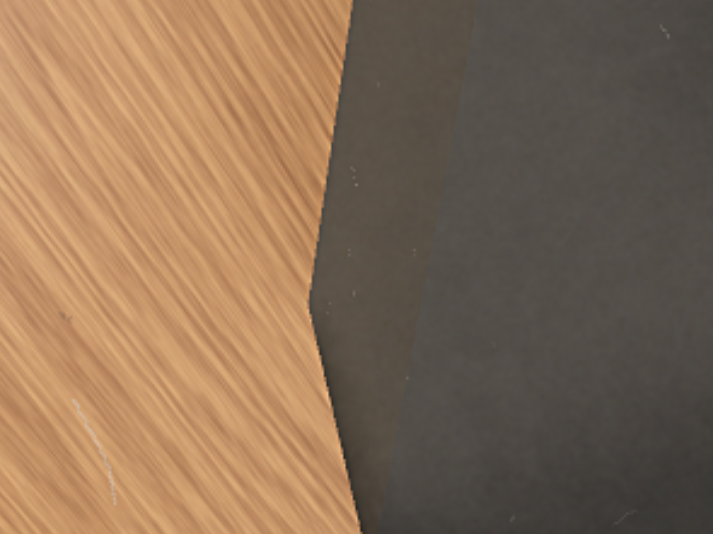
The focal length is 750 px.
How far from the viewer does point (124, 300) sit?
14.2 cm

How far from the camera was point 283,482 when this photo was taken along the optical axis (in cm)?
16.2

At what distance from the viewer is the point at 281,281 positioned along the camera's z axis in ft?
0.48

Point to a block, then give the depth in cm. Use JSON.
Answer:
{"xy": [661, 73], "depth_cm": 6.9}

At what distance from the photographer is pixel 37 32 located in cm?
12.1

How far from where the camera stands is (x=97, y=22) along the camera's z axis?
0.12 meters
